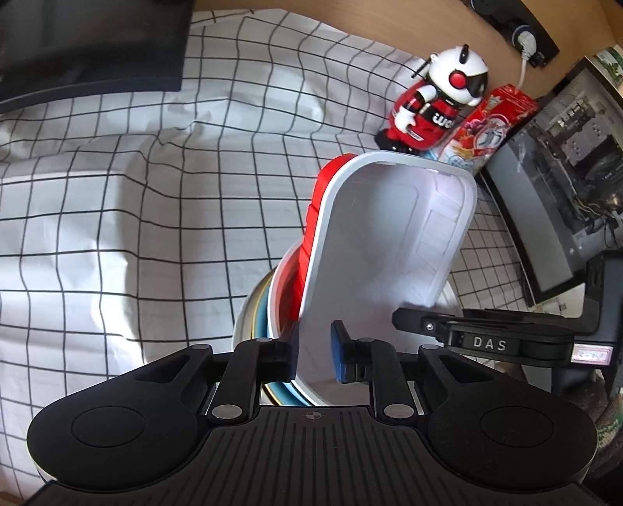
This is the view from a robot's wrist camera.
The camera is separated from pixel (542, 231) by 45.6 centimeters.
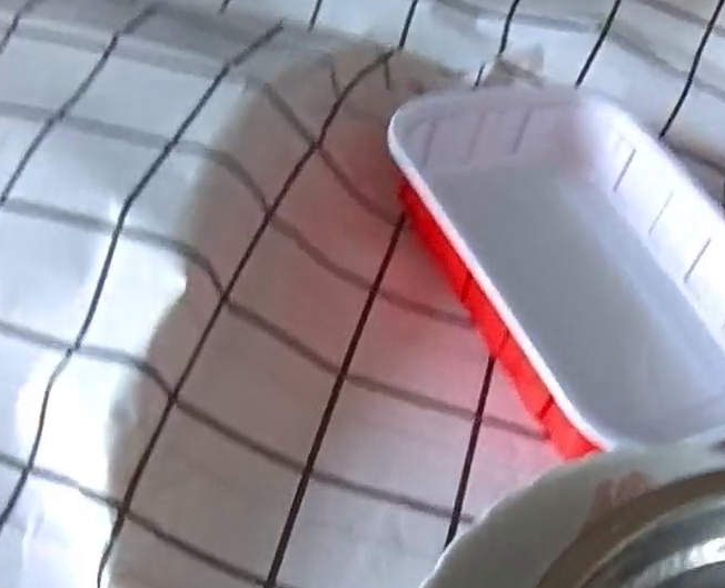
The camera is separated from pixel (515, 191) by 35.2 centimeters.
